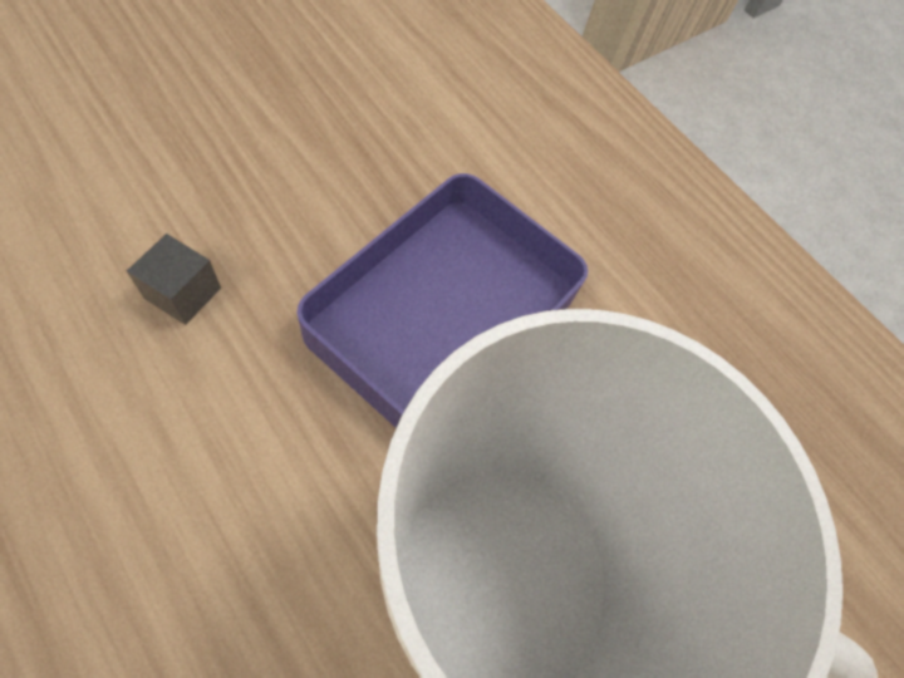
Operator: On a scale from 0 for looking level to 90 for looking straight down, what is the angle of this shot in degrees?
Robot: 63 degrees.
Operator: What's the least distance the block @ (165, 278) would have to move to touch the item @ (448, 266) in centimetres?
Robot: 4 cm.
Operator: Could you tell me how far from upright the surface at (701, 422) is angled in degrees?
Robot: 2 degrees.
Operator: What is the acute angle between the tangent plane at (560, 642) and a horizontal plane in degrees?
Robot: 0 degrees.
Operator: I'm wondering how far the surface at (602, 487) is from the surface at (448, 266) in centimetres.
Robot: 12 cm.
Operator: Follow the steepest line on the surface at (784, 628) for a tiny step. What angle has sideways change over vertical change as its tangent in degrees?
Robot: 1 degree.
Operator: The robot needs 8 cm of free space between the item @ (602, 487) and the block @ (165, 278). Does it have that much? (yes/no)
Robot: Yes.
